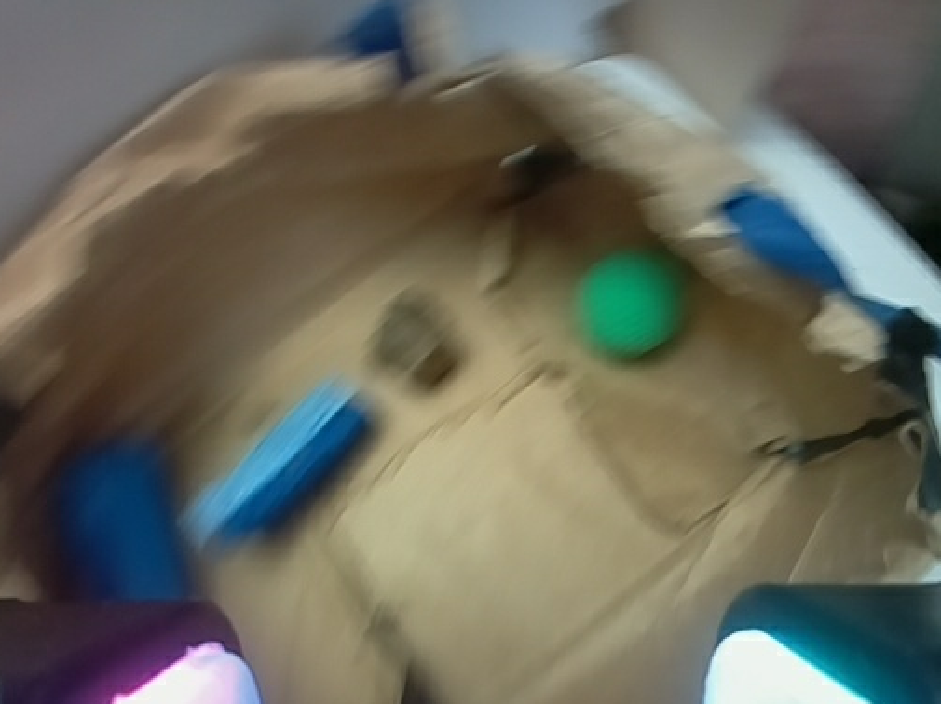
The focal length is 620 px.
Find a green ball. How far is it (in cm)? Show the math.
Location: (627, 304)
Edges: (576, 306), (686, 306)
Size in the image = 686 - 576 = 110 px
Physical size ≈ 4.1 cm
Distance from the camera = focal length · physical size / size in the image = 620 · 4.1 / 110 = 23.1 cm
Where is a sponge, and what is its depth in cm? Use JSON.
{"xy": [278, 466], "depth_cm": 21.0}
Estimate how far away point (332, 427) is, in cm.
22.1
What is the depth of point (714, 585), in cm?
21.8
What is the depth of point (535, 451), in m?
0.239
